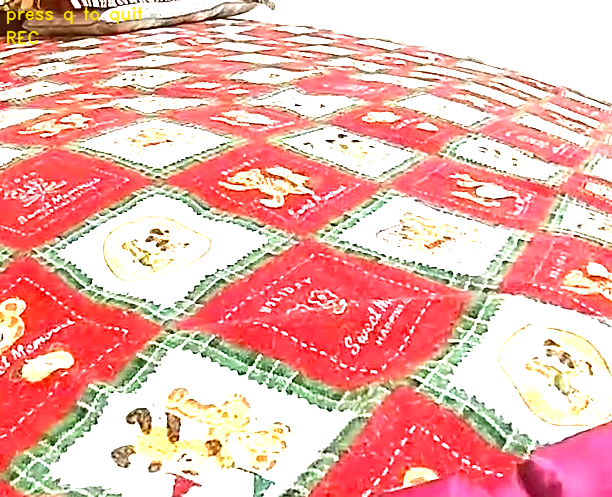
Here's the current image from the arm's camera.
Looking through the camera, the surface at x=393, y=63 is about 83 centimeters away.
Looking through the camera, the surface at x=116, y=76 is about 62 centimeters away.
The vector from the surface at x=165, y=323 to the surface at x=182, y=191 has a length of 12 centimeters.
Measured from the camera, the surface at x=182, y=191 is 33 centimeters away.
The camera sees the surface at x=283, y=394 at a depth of 19 centimeters.
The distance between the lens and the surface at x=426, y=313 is 23 centimeters.
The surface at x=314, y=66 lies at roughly 74 centimeters from the camera.
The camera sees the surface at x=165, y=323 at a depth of 23 centimeters.
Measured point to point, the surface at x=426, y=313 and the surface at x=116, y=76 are 53 centimeters apart.
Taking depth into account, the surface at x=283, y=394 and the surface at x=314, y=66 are 62 centimeters apart.
